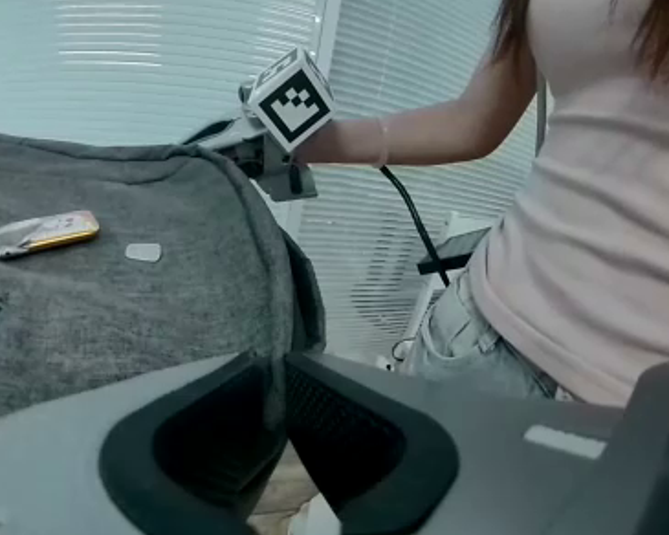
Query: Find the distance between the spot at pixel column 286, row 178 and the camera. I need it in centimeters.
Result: 30.5 centimeters from the camera.
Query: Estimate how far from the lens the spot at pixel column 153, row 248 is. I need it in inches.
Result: Somewhere near 5.9 inches.
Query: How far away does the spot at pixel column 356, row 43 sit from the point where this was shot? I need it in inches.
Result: 21.3 inches or so.
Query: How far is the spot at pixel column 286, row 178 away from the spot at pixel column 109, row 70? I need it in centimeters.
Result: Approximately 53.1 centimeters.
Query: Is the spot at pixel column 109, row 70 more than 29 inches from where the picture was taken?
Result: nope
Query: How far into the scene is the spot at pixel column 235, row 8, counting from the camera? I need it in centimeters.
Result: About 41.0 centimeters from the camera.
